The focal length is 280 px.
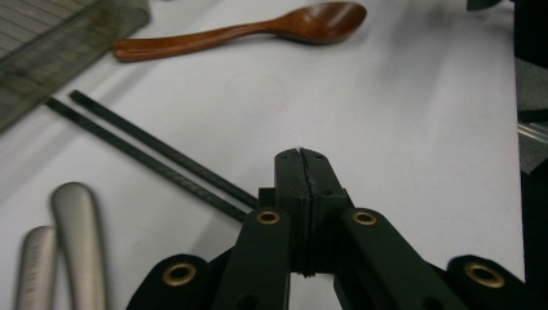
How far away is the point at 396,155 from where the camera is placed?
16.7 cm

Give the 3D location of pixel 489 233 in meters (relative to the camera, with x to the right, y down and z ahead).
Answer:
(0.113, 0.041, 0.146)

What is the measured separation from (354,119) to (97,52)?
6.57 inches

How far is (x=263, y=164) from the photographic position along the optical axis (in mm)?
155

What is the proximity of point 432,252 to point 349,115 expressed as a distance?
90 millimetres

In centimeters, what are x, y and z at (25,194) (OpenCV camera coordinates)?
(-11.8, 1.9, 13.2)

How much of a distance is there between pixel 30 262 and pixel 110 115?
0.080 m

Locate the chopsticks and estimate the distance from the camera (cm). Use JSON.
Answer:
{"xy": [159, 165], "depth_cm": 14.5}

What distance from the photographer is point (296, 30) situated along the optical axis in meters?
0.202

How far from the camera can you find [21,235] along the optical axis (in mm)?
122

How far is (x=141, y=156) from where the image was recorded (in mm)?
147

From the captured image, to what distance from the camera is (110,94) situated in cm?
16.8

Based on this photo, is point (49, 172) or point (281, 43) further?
point (281, 43)

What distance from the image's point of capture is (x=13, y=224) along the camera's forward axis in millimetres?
124

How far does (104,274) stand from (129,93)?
10.5 cm

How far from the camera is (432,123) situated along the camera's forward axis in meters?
0.185

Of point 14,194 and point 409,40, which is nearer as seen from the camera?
point 14,194

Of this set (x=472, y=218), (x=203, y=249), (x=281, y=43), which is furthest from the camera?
(x=281, y=43)
